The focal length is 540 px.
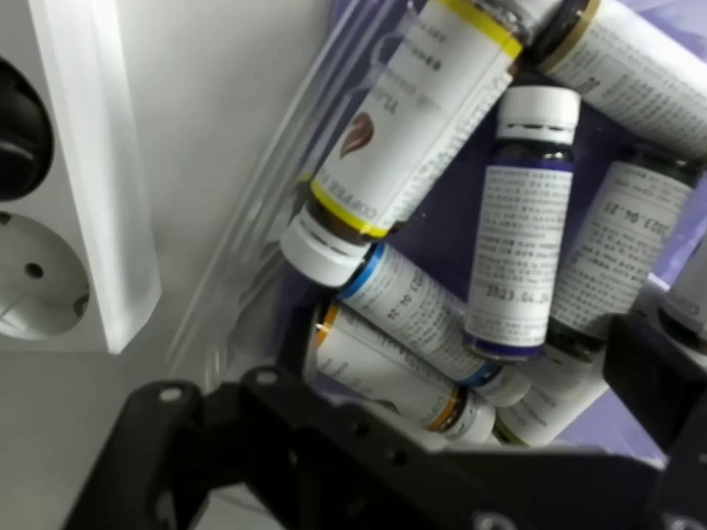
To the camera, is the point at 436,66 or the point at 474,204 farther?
the point at 474,204

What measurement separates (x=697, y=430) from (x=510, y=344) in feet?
0.206

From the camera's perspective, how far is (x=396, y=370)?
17.9cm

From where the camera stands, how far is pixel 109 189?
157 millimetres

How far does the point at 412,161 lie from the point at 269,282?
0.086 m

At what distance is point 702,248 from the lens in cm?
14.7

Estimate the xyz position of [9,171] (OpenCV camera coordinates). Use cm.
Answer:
(-8.4, -2.3, 13.3)

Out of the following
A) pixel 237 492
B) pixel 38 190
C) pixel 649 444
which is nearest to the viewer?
pixel 38 190

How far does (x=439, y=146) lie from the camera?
12.6 centimetres

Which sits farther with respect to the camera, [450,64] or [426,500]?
[450,64]

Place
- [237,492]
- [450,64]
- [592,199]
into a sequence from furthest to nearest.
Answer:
1. [237,492]
2. [592,199]
3. [450,64]

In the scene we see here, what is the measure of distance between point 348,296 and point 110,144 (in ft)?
0.268

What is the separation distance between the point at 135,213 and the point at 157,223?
0.012 m

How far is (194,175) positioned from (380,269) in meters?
0.069

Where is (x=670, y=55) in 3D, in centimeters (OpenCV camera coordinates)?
(8.1, -5.4, 13.7)

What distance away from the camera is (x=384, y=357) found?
17.8 cm

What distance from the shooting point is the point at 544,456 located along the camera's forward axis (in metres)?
0.095

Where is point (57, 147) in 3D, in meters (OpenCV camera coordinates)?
(-0.074, -0.029, 0.136)

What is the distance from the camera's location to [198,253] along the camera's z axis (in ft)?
0.623

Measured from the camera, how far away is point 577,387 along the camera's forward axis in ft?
0.550

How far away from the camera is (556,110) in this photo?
0.142 meters

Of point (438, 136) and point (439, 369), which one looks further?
point (439, 369)

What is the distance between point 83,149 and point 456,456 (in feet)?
0.393
